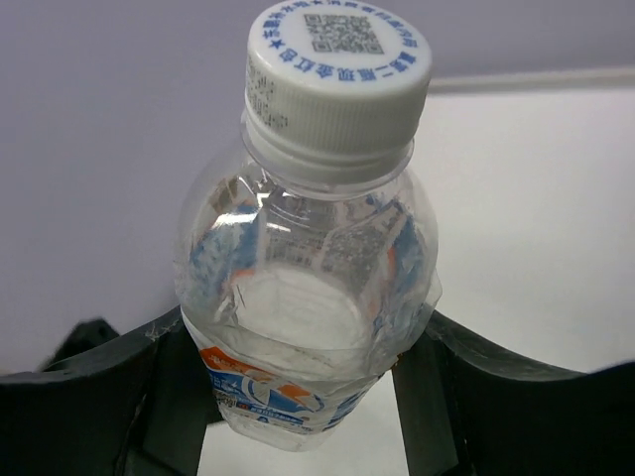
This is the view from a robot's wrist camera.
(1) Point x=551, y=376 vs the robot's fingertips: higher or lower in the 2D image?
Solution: lower
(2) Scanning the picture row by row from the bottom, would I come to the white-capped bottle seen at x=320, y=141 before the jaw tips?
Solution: no
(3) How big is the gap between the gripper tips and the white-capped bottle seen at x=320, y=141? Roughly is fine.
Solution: 9cm
